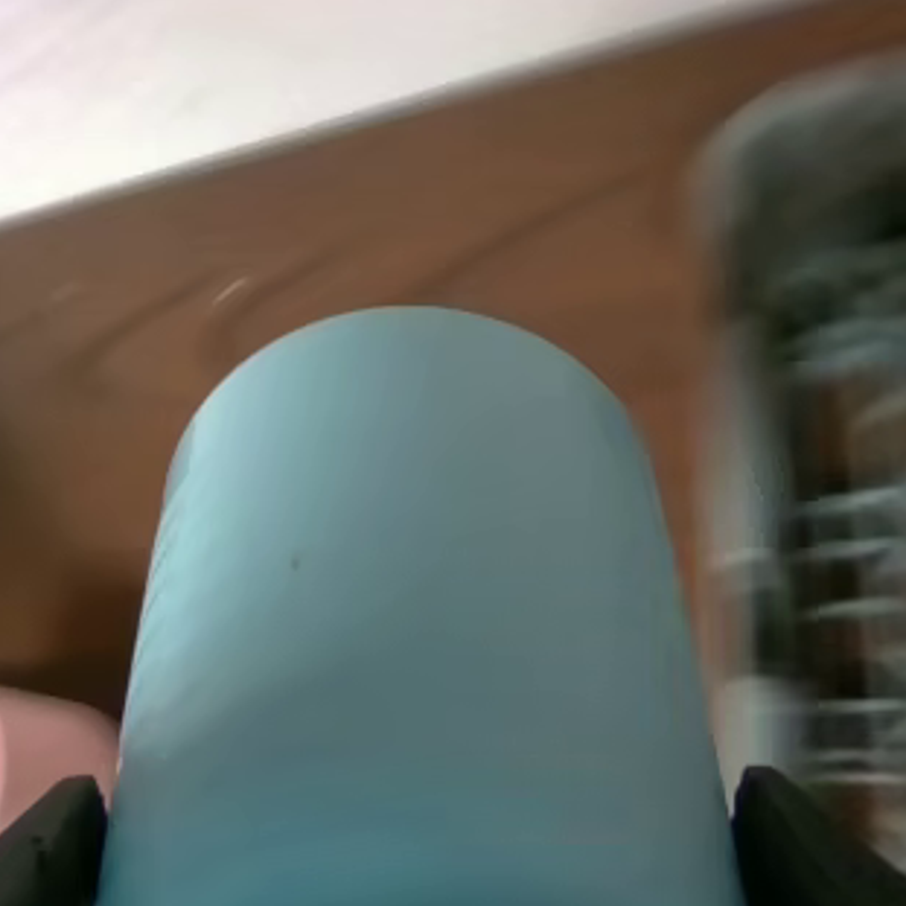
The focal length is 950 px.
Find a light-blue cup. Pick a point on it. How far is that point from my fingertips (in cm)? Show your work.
Where the fingertips would meet: pixel (435, 855), depth ≈ 9.5 cm
Light-blue cup: pixel (423, 834), depth ≈ 7.1 cm
Ahead = object depth - fingertip depth = 7.1 - 9.5 = -2.4 cm
Right of the fingertips ≈ -0.1 cm
Down from the fingertips ≈ -1.0 cm
Straight-line distance = √(ahead² + right² + down²) = √((-2.4)² + (-0.1)² + (-1.0)²) = 2.6 cm
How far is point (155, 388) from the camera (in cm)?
47.4
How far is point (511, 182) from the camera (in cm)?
41.1
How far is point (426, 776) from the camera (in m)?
0.07
